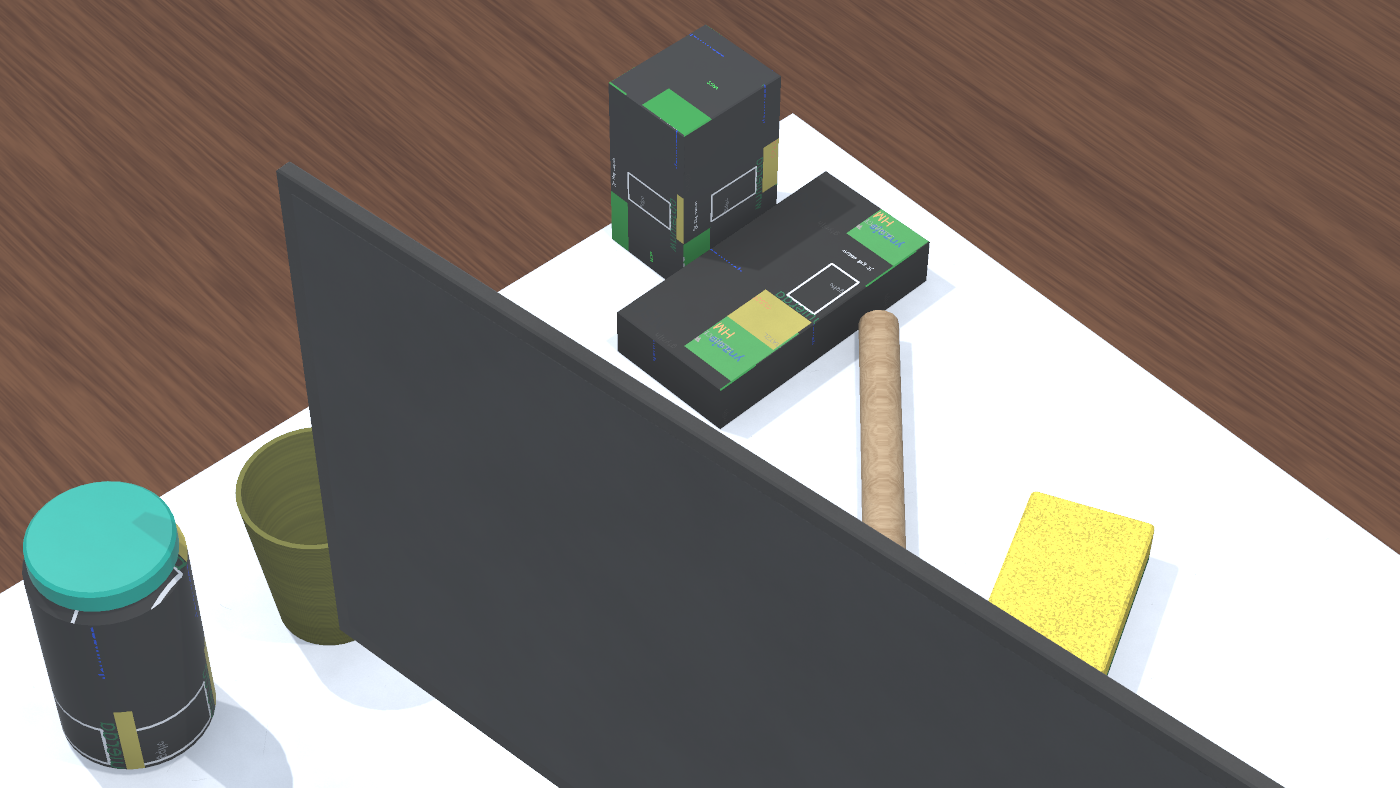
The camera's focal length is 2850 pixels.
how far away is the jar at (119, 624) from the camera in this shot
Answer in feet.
4.7 feet.
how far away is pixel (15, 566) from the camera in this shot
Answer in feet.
8.5 feet.
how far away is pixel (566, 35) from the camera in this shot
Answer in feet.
10.2 feet.
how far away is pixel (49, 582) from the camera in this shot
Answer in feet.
4.7 feet.
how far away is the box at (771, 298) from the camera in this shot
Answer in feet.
5.7 feet.
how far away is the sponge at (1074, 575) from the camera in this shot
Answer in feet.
5.2 feet.
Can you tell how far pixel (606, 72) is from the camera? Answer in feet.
10.0 feet.
